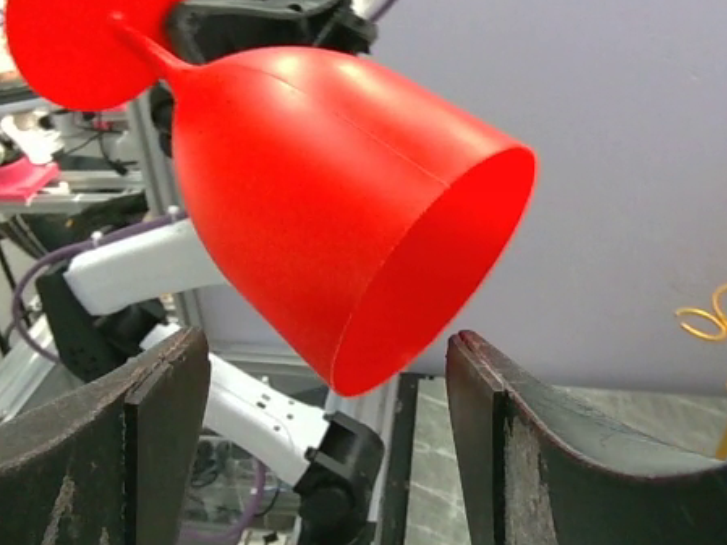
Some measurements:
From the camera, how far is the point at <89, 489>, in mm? around 80 mm
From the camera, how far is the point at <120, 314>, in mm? around 558 mm
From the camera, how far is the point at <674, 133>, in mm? around 689 mm
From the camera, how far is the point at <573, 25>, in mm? around 642 mm
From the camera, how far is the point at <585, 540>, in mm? around 63 mm
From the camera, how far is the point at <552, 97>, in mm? around 685 mm
